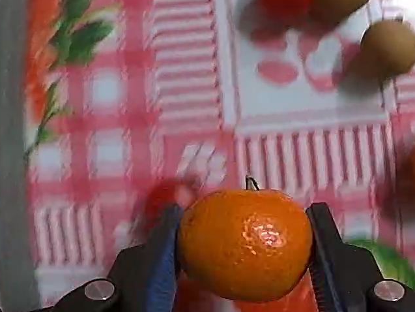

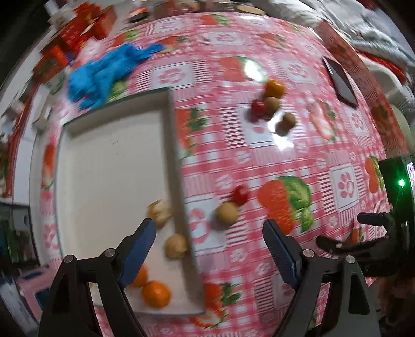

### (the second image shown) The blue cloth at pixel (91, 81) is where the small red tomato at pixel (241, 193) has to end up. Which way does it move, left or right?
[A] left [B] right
A

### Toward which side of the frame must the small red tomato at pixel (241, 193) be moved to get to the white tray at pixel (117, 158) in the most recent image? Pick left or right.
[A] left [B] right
A

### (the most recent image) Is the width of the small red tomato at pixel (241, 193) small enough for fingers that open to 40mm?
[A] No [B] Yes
B

